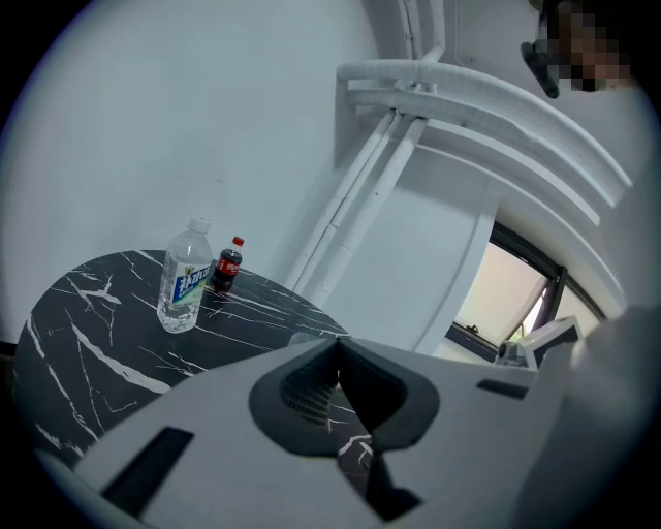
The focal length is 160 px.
**Question:** how far is it the surface at (335, 247) to the surface at (363, 336)
**Answer:** Straight line: 53.0 centimeters.

**Question:** From where this photo was taken, how far away is the surface at (295, 124)?
**Answer:** I'd say 65.4 centimeters.

**Question:** In this picture, how far from the camera is the surface at (216, 220)?
**Answer:** It's 60.8 centimeters away.

**Question:** Estimate the distance that separates the surface at (412, 247) and the surface at (212, 231).
**Answer:** roughly 103.0 centimeters

**Question:** I need to know: is the surface at (363, 336) over 40 centimeters from the camera? Return a boolean.
**Answer:** true

**Question:** Is the surface at (313, 255) more than 52 centimeters from where the picture was taken? Return a boolean.
**Answer:** true

**Question:** Of the surface at (412, 247) and the surface at (212, 231), which sits deeper in the scene?
**Answer:** The more distant is the surface at (412, 247).

